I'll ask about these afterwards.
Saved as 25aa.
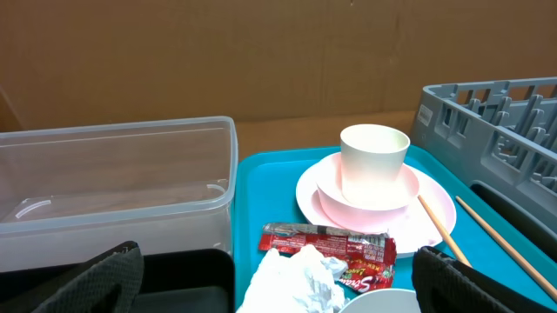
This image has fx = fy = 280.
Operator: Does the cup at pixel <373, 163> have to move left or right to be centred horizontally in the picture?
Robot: left
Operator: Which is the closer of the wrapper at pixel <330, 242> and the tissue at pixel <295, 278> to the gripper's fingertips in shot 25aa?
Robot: the tissue
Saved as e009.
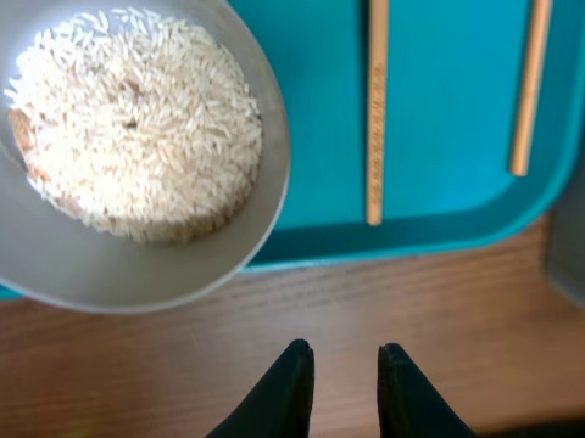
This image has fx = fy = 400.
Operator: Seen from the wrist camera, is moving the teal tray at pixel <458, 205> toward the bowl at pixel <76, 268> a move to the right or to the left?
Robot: left
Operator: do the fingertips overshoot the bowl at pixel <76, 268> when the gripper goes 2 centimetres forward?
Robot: no
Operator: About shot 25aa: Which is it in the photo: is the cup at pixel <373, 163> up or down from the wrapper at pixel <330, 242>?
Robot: up
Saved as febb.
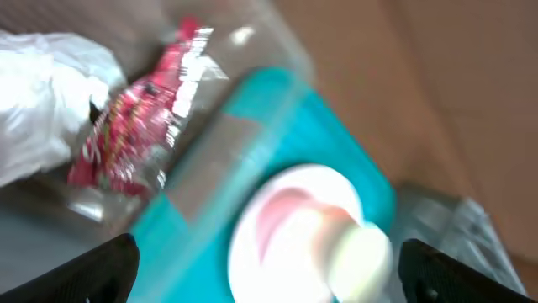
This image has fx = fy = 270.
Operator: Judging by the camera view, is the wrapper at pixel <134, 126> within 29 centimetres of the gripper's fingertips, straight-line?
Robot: yes
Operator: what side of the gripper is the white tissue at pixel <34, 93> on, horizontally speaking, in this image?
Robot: left
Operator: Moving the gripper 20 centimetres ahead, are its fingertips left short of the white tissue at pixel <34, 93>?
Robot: no
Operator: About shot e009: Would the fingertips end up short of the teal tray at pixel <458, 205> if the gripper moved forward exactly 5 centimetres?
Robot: yes
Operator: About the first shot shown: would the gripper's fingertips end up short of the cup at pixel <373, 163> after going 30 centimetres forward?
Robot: no
